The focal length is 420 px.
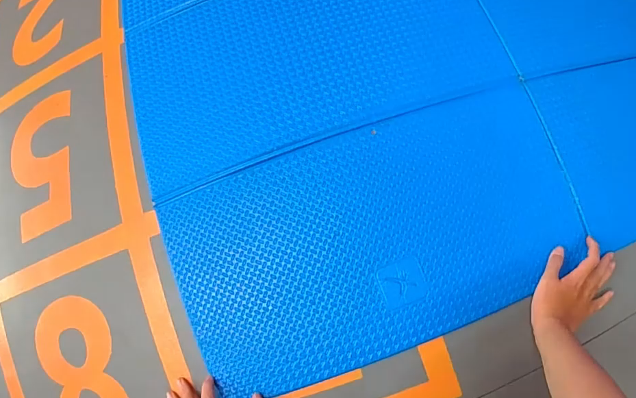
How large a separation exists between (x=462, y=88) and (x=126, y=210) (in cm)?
56.6

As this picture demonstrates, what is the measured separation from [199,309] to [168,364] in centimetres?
10.2

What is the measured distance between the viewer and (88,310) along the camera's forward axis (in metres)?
0.596

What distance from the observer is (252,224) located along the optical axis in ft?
1.974

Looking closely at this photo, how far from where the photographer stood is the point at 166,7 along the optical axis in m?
0.699

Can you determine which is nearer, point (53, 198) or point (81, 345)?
point (81, 345)

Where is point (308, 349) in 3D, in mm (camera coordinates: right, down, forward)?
(-18, 208, 562)

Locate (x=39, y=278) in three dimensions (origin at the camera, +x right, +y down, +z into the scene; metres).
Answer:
(-0.498, 0.123, 0.615)

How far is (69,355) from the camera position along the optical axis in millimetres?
582

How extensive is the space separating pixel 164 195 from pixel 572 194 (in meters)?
0.639

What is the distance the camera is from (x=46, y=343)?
59.1 cm

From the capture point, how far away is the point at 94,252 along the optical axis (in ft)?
2.036

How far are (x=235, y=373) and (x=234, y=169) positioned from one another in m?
0.295

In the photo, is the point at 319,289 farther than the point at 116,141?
No

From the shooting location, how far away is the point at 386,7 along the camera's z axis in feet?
2.203

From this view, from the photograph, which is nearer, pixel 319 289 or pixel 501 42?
pixel 319 289

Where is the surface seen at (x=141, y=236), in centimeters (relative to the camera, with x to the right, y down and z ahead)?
(-27.8, 5.2, 61.6)

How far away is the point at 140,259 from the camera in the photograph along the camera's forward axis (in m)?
0.609

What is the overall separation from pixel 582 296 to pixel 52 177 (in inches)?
35.71

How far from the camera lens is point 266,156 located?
61.9cm

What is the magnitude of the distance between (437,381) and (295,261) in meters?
0.267
